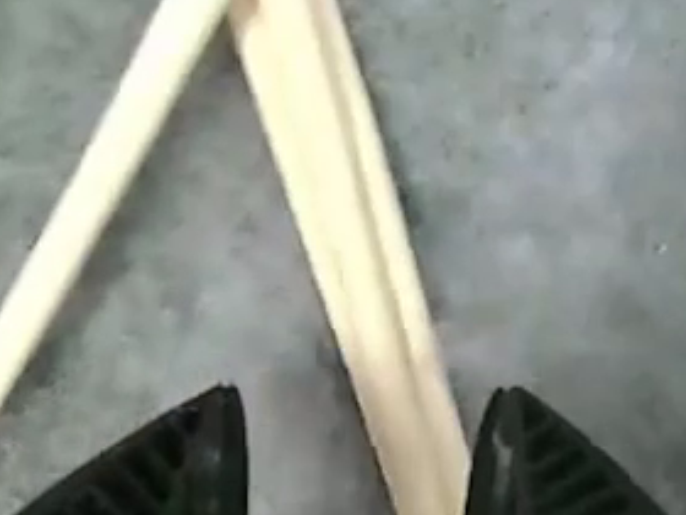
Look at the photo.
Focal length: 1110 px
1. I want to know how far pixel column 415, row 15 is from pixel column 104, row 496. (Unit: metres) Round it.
Straight line: 0.07m.
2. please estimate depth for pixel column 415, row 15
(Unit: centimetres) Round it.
13cm, roughly.
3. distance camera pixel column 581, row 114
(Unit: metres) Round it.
Maybe 0.14m.
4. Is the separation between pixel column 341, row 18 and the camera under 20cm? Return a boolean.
true
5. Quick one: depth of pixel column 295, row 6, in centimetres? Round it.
It's roughly 13cm from the lens.
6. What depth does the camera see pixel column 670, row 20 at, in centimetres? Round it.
Its depth is about 14cm.
